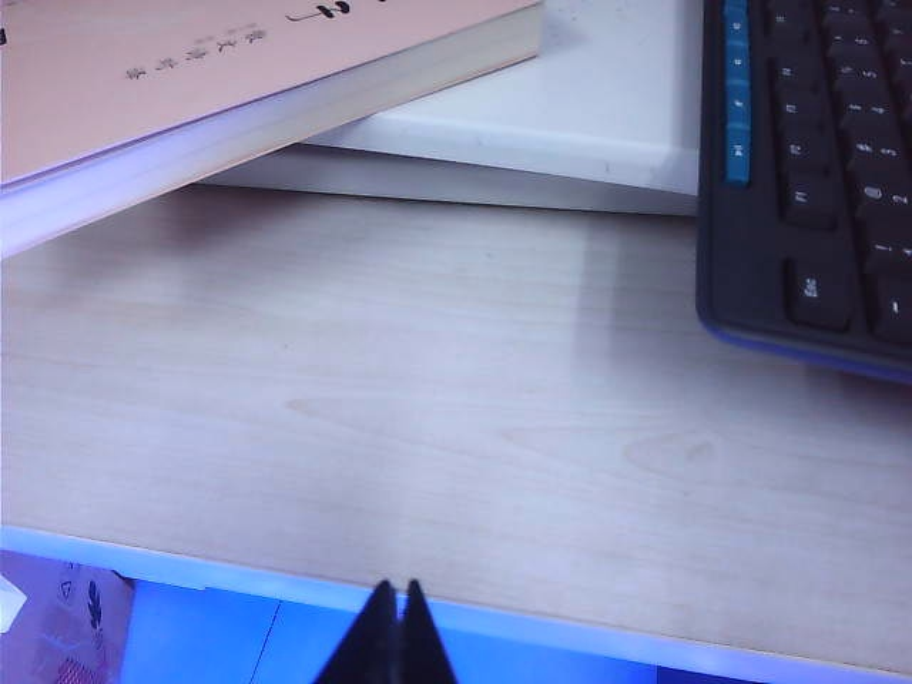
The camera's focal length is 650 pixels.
Getting the TCP in line with the black keyboard near x=805, y=171 takes 100 mm to the right and 28 mm up.
The axial distance from the jaws to the black keyboard near x=805, y=171 is 115 mm.
